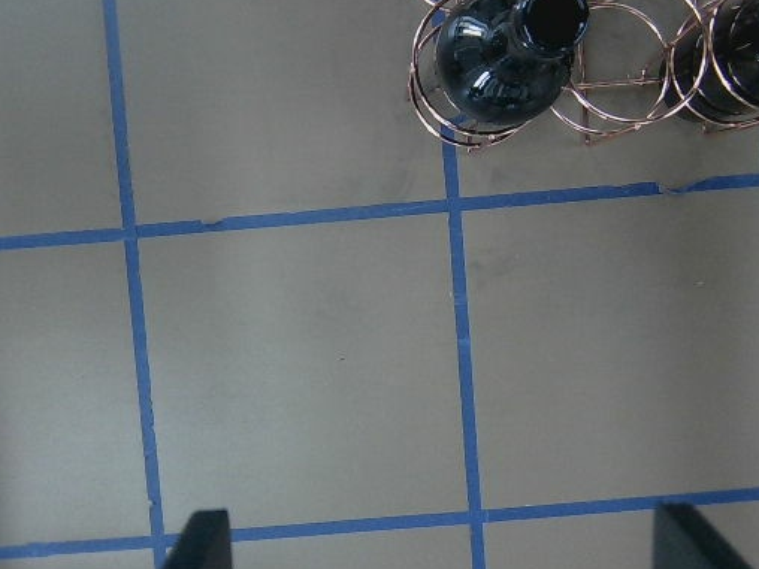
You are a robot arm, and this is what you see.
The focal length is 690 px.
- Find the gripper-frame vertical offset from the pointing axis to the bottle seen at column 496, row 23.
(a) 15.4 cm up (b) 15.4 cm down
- (a)
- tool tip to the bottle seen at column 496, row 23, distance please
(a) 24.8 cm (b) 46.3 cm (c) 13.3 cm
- (a)
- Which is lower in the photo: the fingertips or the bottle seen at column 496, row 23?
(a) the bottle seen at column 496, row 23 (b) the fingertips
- (b)
